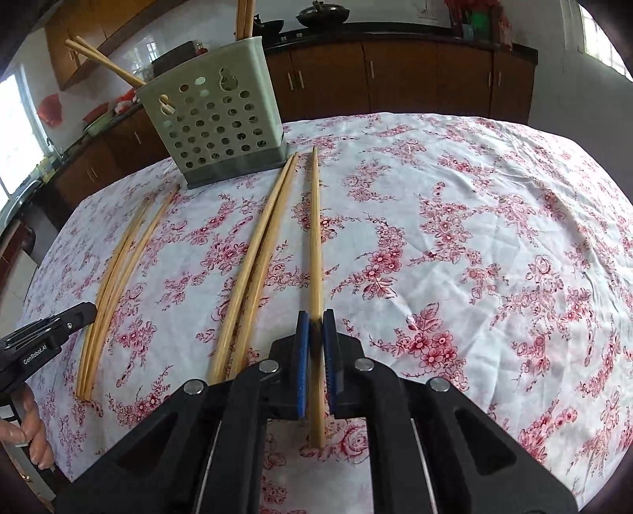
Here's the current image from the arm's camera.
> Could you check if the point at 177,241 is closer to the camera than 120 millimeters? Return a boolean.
false
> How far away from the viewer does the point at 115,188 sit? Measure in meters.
About 0.361 meters.
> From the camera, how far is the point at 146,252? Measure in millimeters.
The point at 146,252 sits about 202 millimeters away.
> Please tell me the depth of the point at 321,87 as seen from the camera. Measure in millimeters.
Approximately 1083 millimeters.
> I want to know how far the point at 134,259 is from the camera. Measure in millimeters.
Close to 195 millimeters.
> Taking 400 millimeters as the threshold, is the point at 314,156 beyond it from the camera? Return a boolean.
false
